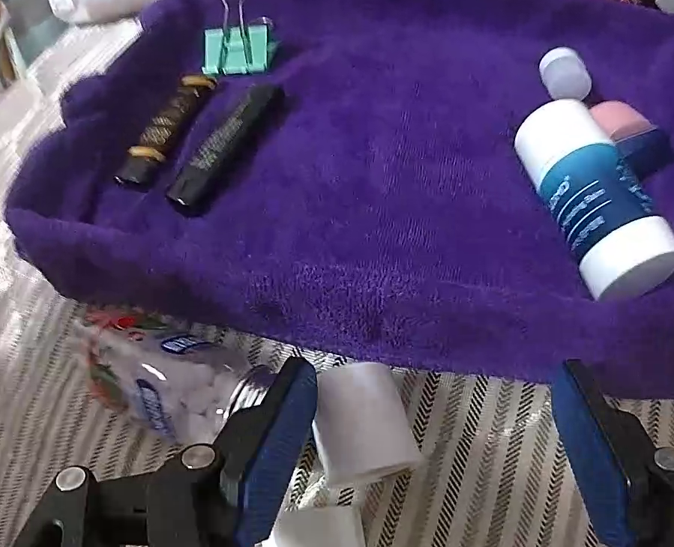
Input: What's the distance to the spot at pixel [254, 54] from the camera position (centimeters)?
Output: 23.8 cm
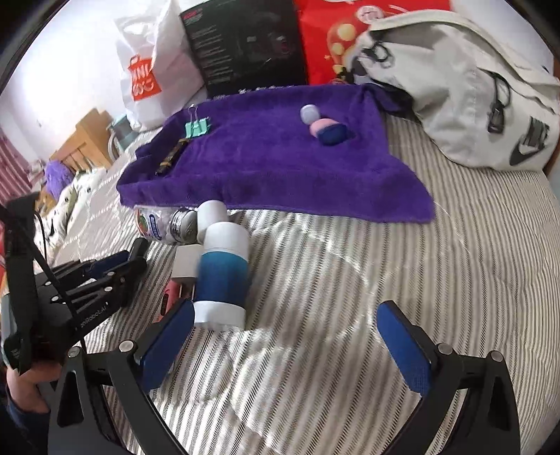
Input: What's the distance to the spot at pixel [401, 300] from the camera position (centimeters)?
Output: 12.8 cm
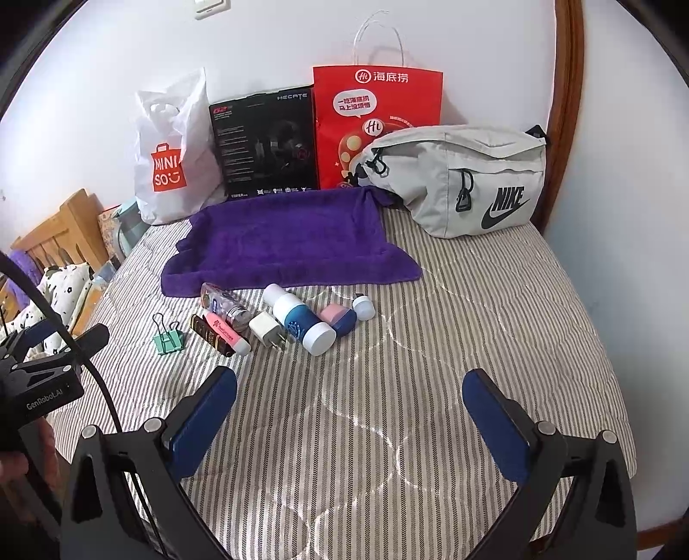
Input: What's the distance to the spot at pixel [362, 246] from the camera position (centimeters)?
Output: 40.1 cm
